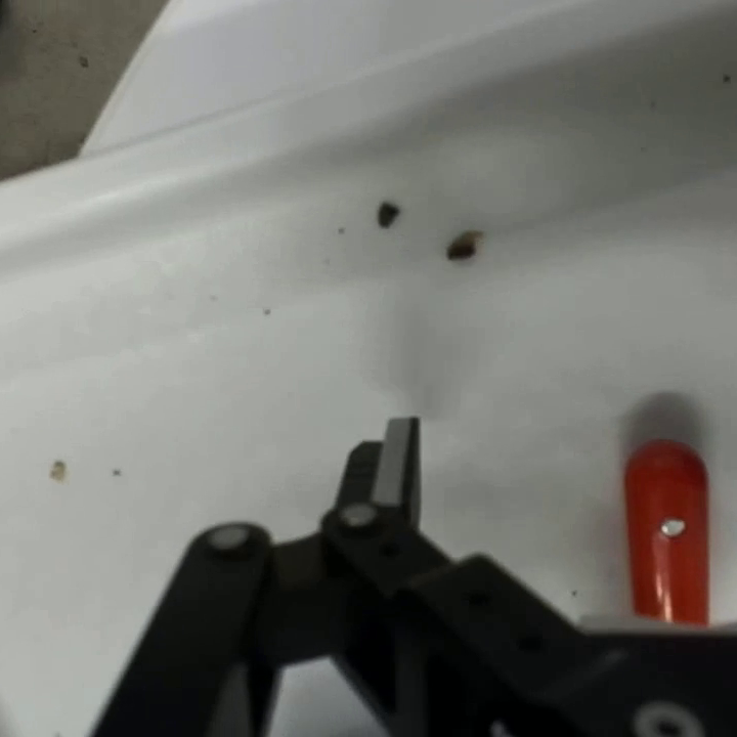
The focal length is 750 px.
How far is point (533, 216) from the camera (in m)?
0.164
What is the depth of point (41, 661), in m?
0.195
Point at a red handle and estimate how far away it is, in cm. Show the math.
Pixel: (667, 469)
Endpoints: (628, 533), (707, 532)
Span in the image = sqrt((707 - 628)**2 + (533 - 532)**2) = 79 px
Actual span ~ 1.7 cm
Depth = focal length * actual span / span in the image = 750 * 1.7 / 79 = 16.1 cm
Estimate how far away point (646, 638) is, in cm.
9.4
